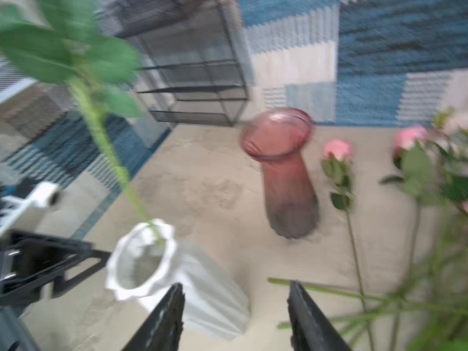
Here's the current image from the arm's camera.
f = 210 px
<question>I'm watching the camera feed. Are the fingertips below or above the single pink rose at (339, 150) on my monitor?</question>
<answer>below</answer>
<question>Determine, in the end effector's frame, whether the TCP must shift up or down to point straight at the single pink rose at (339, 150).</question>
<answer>down</answer>
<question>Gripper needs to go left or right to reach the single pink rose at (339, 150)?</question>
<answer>right</answer>
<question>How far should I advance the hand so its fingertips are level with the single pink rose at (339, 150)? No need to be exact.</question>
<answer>0.36 m</answer>
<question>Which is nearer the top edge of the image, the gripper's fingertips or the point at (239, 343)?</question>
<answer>the gripper's fingertips</answer>
